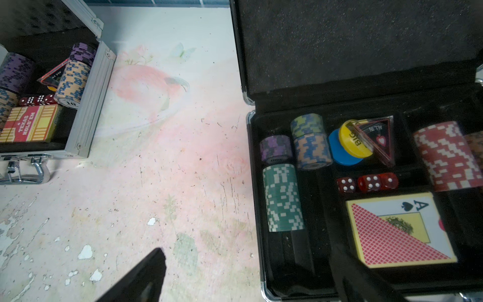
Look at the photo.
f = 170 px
[request] Camera view: the red die located at 368,181 left or right of the gripper?
[reply] Right.
[request] Is the black case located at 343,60 found on the right side of the jaws from the camera's view? (Y/N)
[reply] Y.
[request] what's the forward distance to the red die located at 368,181 from the fingertips along the tool axis
Report lengths in centimeters. Round it.
[reply] Approximately 10 cm.
[request] Tell me the along-axis distance from the gripper's tips to the black case. Report lengths in centimeters. Round it.
[reply] Approximately 17 cm.
[request] In the image, to point at the black case, up or down for the end effector?
[reply] Up.
